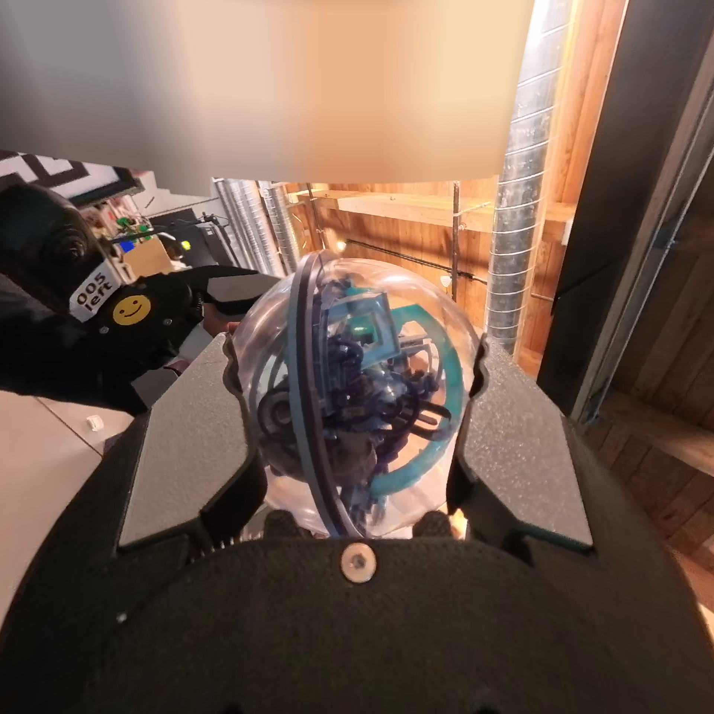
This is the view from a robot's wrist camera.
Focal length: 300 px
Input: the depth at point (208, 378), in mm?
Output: 97 millimeters
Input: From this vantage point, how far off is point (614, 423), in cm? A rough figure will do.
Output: 216 centimeters
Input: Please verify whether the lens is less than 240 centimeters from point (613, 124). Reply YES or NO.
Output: YES
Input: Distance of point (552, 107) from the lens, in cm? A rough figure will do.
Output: 128 centimeters
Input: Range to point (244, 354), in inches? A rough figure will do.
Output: 5 inches
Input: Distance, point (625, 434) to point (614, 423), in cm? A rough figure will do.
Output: 43 centimeters
